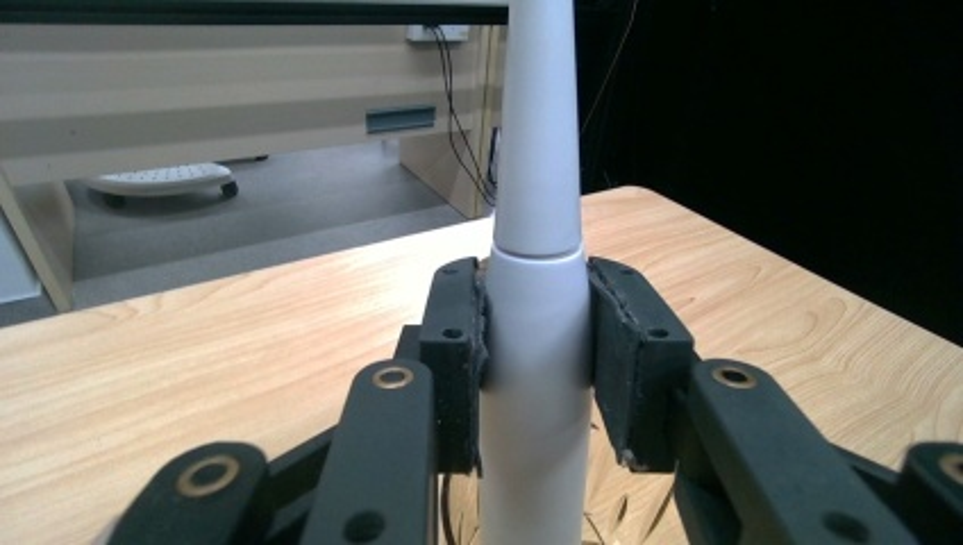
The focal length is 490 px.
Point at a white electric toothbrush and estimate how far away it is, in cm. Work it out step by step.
Pixel: (537, 398)
Edge pixels: (489, 270), (584, 274)
Span in pixels = √((584 - 489)² + (274 - 270)²) = 95 px
True span ≈ 1.8 cm
Depth = focal length · true span / span in pixels = 490 · 1.8 / 95 = 9.3 cm
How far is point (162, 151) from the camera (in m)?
1.097
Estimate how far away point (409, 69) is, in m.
1.308
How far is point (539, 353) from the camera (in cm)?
9.1
